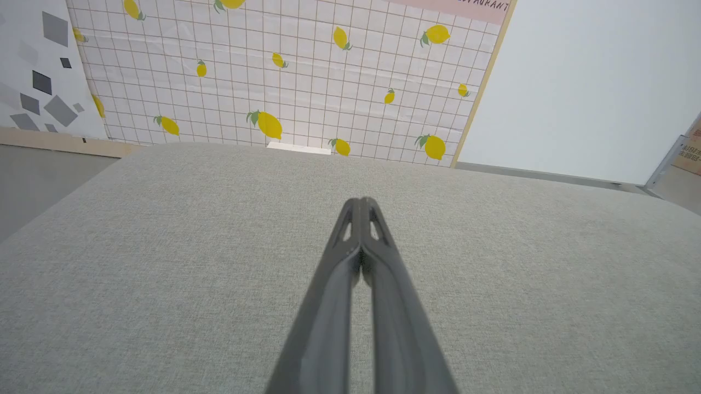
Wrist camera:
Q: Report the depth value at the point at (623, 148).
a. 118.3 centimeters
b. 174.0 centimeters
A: a
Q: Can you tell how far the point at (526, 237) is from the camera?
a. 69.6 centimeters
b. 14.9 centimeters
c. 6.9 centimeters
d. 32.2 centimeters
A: d
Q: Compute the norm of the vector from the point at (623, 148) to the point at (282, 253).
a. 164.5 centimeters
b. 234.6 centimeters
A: a
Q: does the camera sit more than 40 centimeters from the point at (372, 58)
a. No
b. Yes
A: b
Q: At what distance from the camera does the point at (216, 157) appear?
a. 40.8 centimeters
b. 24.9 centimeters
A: a
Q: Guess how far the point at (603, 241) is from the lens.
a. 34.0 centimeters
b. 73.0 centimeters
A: a
